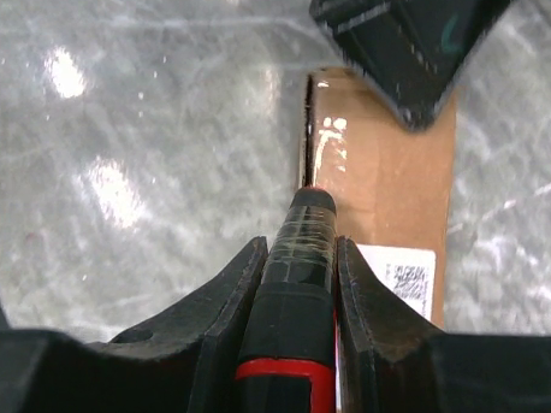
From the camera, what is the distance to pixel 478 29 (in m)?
0.167

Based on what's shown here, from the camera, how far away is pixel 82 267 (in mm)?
289

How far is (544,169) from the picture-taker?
0.300 m

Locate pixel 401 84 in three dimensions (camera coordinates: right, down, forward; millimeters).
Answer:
(53, -51, 193)

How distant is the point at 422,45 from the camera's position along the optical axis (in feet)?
0.577

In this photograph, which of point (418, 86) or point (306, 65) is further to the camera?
point (306, 65)

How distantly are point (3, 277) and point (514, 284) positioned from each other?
31.4 centimetres

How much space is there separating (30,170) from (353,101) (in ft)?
0.636

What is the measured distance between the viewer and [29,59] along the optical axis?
11.31 inches

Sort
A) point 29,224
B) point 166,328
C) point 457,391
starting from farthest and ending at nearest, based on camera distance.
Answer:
point 29,224
point 166,328
point 457,391

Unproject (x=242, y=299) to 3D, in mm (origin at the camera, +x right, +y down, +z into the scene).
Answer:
(-7, 19, 99)

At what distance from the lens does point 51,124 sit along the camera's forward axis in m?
0.288

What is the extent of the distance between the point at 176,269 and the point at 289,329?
0.205 meters

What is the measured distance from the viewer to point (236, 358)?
0.309ft

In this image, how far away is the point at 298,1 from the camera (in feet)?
0.962

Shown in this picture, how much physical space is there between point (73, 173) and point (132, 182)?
34 mm

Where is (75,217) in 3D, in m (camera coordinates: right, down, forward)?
(-0.117, 0.006, 0.288)

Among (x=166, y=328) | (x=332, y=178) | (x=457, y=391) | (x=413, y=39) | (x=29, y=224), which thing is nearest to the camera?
(x=457, y=391)

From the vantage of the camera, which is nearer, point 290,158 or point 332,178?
point 332,178

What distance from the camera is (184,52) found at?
291 millimetres

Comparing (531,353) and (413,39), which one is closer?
(531,353)

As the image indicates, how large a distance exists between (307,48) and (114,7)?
11.8cm

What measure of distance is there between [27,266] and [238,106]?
15.5cm
